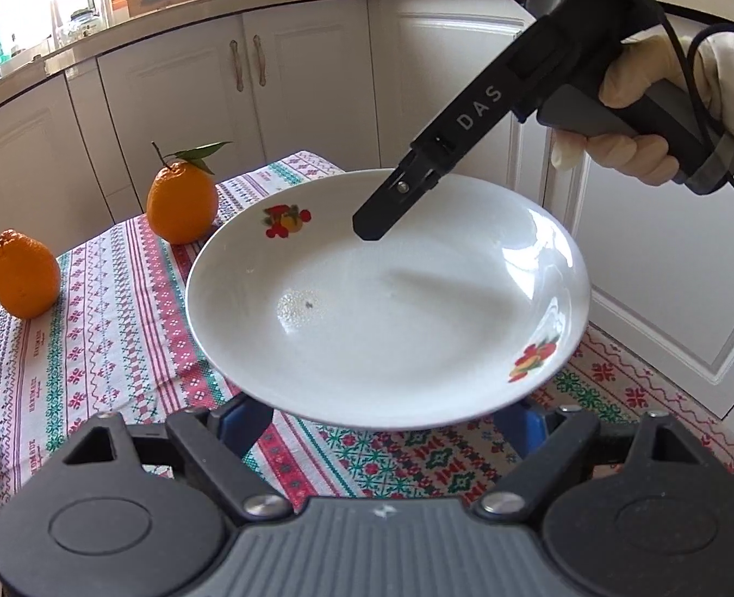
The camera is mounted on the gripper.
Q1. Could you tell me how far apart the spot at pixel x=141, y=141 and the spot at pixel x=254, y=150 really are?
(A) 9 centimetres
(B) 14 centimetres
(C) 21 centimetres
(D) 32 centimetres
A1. (D)

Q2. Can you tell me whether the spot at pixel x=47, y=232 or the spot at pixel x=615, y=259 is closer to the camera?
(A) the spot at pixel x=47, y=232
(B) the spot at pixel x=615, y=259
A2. (B)

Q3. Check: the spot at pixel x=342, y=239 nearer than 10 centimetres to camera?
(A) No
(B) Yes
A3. (A)

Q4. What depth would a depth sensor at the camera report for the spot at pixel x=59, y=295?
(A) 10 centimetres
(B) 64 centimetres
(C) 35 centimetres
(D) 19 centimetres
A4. (C)

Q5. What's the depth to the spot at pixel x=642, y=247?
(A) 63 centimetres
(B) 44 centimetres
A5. (A)

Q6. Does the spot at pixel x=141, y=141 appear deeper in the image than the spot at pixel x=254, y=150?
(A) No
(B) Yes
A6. (A)

